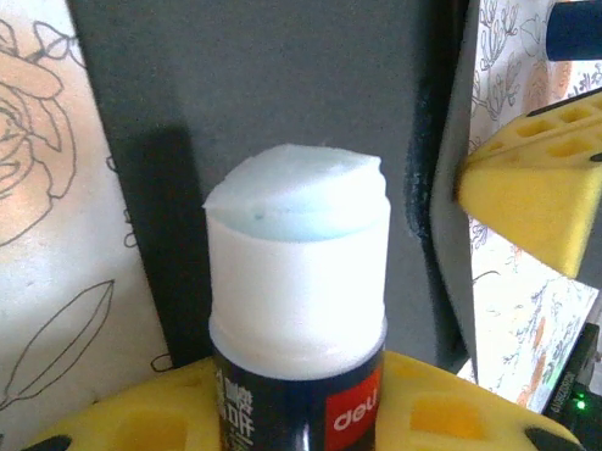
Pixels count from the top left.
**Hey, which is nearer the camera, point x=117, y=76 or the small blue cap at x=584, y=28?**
I'd say point x=117, y=76.

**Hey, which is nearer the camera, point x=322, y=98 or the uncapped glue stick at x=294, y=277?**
I'd say the uncapped glue stick at x=294, y=277.

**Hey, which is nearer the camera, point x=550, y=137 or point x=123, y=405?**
I'd say point x=123, y=405.

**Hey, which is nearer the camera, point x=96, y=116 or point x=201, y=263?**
I'd say point x=96, y=116.

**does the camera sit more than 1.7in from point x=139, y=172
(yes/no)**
yes

